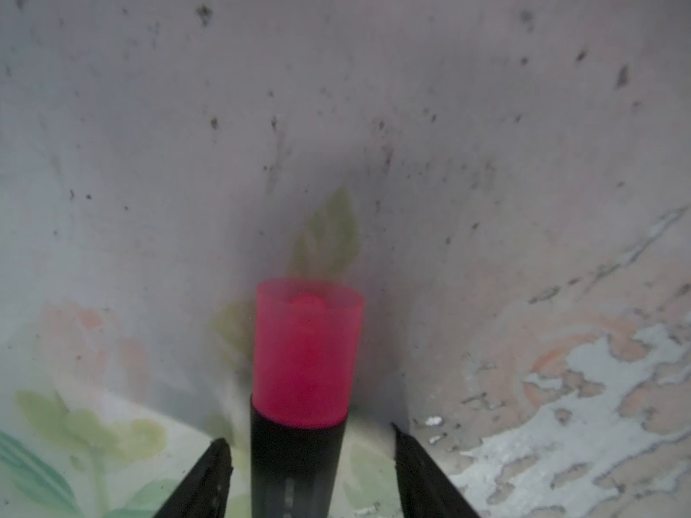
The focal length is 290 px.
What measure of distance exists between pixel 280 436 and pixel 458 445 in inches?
2.32

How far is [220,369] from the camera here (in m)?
0.084

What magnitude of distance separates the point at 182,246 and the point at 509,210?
84 millimetres

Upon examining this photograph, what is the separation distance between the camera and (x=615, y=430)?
0.095 m

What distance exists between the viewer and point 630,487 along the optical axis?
0.102 m

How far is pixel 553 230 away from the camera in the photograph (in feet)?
0.257

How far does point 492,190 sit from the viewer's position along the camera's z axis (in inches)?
2.96

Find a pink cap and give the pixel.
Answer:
(306, 349)

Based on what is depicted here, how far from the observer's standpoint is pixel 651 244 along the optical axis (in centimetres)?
8.0

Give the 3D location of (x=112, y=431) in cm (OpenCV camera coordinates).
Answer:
(-8.2, 5.6, 8.9)

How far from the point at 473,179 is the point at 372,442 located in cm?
7.8

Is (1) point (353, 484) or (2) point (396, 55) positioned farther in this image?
(1) point (353, 484)

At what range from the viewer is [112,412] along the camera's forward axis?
3.43 inches

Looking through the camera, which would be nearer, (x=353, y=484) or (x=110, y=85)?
(x=110, y=85)

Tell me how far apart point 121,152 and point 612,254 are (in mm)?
125

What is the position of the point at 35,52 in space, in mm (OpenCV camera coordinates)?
(-71, -45, 62)

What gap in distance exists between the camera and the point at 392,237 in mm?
77
